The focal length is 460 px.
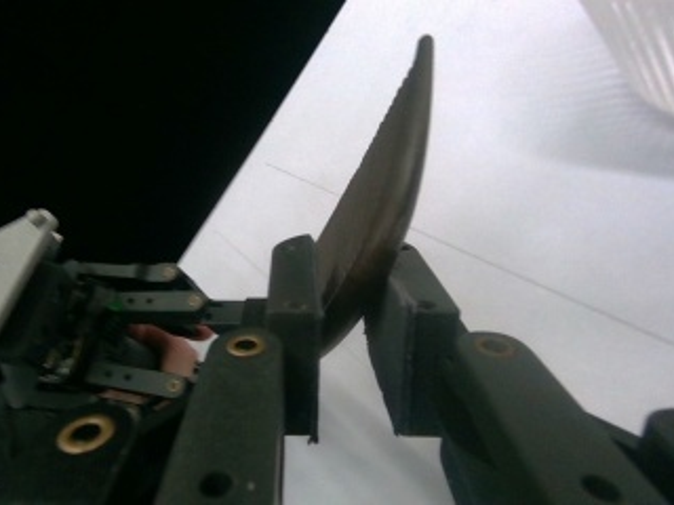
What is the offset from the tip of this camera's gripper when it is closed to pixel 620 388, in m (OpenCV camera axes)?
(0.118, 0.050, 0.087)

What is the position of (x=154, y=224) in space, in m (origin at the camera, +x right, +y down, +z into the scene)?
(-0.451, -0.070, 1.098)

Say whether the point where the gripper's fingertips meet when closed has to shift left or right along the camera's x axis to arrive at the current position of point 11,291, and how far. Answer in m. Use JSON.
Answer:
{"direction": "left", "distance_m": 0.124}

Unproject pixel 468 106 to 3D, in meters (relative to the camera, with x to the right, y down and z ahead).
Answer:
(0.092, -0.103, 0.330)

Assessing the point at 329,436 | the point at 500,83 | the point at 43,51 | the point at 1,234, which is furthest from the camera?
the point at 43,51

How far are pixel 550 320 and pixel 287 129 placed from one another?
35.4cm

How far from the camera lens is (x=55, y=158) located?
36.71 inches

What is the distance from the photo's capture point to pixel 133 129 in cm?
100.1

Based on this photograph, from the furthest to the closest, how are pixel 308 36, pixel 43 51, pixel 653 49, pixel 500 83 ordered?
pixel 308 36, pixel 43 51, pixel 500 83, pixel 653 49

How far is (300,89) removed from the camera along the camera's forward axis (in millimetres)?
518

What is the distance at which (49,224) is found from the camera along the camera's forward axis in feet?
0.56

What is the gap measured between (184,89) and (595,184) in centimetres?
98.8

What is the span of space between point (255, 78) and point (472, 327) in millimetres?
1022

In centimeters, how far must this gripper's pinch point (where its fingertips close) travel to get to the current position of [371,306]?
2.1

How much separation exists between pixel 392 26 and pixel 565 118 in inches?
9.16

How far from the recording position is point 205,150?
1.11 meters

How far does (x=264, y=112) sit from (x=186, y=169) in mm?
247

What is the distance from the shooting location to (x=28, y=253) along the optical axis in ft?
0.55

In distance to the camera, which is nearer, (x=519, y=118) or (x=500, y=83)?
(x=519, y=118)

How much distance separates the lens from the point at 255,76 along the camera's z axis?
1.12m

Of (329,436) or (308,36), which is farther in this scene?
(308,36)

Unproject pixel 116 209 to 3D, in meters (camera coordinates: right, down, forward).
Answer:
(-0.519, -0.102, 1.036)

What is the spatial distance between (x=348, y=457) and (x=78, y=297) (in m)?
0.18

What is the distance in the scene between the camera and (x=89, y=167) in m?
0.97

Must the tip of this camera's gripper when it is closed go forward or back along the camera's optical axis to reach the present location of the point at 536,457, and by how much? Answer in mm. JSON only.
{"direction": "back", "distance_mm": 62}

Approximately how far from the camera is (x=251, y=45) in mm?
1087

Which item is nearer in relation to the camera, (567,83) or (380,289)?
(380,289)
